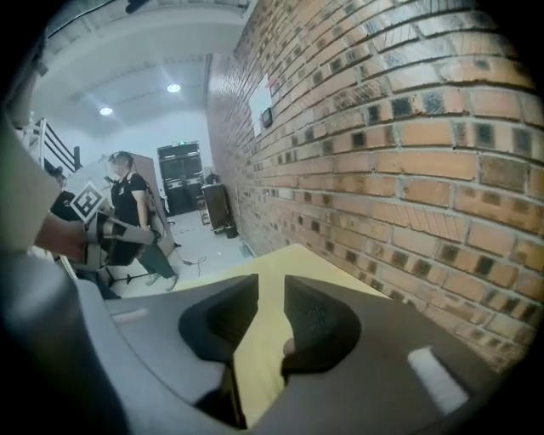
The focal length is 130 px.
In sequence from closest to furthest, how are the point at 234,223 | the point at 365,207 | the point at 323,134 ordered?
the point at 365,207, the point at 323,134, the point at 234,223

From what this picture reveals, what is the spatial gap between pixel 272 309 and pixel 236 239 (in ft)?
7.13

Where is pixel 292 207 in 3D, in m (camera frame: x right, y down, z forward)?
(0.100, -0.023, 0.638)

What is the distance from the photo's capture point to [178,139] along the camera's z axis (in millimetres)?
3767

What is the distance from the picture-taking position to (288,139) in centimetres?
52.7

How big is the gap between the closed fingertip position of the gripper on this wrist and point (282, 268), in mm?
430

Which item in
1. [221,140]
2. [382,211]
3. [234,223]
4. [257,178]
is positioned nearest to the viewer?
[382,211]

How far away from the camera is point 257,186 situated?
3.244 feet

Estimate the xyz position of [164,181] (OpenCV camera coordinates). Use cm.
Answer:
(-411.7, -117.6, 398.1)

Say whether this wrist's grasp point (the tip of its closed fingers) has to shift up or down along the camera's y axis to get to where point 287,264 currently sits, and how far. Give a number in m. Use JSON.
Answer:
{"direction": "down", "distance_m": 0.166}

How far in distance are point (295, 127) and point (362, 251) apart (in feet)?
1.72

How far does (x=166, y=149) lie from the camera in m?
3.71

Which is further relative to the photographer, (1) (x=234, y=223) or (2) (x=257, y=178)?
(1) (x=234, y=223)

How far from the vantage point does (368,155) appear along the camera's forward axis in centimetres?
26.8

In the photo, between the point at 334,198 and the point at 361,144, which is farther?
the point at 334,198

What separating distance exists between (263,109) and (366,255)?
86.6 centimetres

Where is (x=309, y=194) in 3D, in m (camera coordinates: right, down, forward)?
(0.149, -0.073, 0.505)

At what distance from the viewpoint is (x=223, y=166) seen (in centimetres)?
231.0

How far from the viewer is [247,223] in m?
1.57

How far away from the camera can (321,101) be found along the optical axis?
1.062ft

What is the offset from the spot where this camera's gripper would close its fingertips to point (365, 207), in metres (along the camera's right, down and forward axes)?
(0.264, -0.066, 0.208)

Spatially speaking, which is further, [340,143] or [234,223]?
[234,223]

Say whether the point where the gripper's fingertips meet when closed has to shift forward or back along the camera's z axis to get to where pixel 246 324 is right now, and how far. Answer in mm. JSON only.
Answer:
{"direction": "back", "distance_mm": 30}

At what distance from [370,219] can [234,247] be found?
2093 millimetres

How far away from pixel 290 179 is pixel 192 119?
551.7 centimetres

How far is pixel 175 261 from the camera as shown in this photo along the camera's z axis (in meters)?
1.77

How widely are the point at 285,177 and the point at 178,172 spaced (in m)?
5.27
